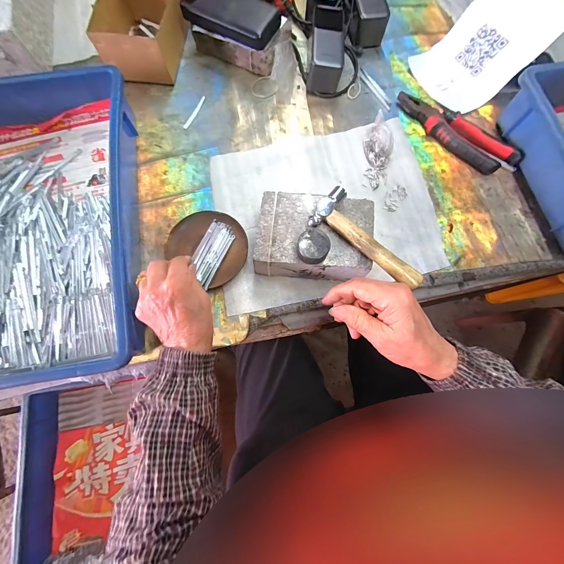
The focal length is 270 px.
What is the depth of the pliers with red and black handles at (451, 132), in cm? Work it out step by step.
Edges: (397, 99), (513, 170)
Actual size ≈ 22.7 cm
Size in pixels = √((513 − 397)² + (170 − 99)²) = 136 px
Distance from the camera = focal length × actual size / size in pixels = 270 × 22.7 / 136 = 45.1 cm
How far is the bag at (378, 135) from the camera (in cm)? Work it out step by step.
Edges: (380, 109), (375, 168)
Actual size ≈ 9.6 cm
Size in pixels = √((380 − 375)² + (168 − 109)²) = 59 px
Distance from the camera = focal length × actual size / size in pixels = 270 × 9.6 / 59 = 43.9 cm
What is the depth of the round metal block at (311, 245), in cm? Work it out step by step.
Edges: (313, 227), (313, 264)
Actual size ≈ 4.5 cm
Size in pixels = 264 − 227 = 37 px
Distance from the camera = focal length × actual size / size in pixels = 270 × 4.5 / 37 = 32.8 cm
